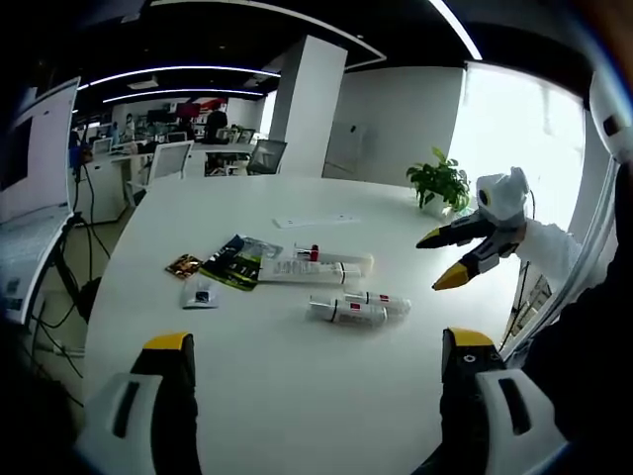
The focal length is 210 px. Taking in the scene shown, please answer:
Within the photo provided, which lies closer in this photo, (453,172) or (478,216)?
(478,216)

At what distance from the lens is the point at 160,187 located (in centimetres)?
68.2

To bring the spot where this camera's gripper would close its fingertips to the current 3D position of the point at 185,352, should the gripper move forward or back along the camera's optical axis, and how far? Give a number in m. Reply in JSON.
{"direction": "back", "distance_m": 0.052}

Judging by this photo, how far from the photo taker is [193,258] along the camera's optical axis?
356mm

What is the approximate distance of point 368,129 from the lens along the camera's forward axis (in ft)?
9.987

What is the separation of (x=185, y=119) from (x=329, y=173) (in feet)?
11.409

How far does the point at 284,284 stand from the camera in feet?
1.166

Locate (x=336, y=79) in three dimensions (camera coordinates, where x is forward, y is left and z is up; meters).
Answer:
(2.458, -0.255, 2.361)

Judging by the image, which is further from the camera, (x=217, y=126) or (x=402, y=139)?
(x=217, y=126)

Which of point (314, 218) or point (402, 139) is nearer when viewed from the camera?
point (314, 218)

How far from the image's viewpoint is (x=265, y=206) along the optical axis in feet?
2.200

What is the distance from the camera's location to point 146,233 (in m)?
0.390

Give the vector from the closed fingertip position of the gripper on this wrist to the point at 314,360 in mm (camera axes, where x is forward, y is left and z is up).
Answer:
(108, 5, -107)

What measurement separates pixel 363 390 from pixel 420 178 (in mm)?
1071

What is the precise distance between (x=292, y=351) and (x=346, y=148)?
358.5cm

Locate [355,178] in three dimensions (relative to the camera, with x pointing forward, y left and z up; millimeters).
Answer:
(3412, -609, 998)

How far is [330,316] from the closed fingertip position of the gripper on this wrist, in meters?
0.184

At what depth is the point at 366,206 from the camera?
878mm

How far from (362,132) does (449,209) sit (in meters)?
2.595

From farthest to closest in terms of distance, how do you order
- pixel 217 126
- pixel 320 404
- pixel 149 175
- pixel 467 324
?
pixel 217 126 → pixel 149 175 → pixel 467 324 → pixel 320 404

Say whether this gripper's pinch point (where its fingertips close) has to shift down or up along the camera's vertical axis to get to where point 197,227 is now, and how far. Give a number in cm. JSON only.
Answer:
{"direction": "up", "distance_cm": 7.7}

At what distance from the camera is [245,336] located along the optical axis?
0.799ft

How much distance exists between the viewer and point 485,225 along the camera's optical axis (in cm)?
23.5

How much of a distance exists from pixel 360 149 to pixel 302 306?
3.365m

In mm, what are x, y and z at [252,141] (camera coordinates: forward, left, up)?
(3384, 1228, 1762)

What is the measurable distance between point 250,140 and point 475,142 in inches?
136.60

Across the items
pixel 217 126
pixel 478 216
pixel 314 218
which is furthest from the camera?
pixel 217 126
